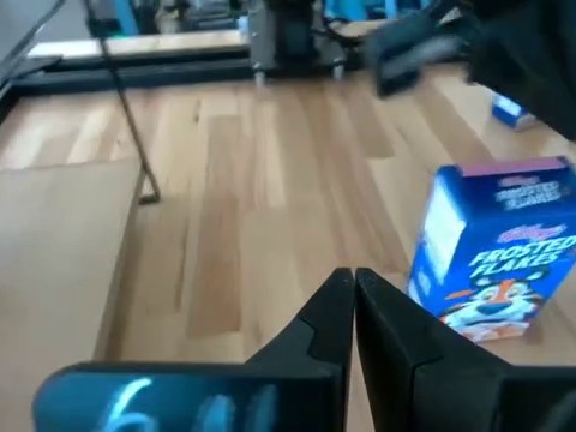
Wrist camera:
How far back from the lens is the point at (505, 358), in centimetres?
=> 24 cm
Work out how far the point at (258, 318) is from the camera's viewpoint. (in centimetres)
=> 28 cm
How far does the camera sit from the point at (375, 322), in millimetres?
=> 78 mm
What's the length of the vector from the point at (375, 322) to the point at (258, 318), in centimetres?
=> 21 cm
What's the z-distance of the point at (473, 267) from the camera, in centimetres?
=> 19 cm
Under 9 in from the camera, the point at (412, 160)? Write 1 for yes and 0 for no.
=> 0
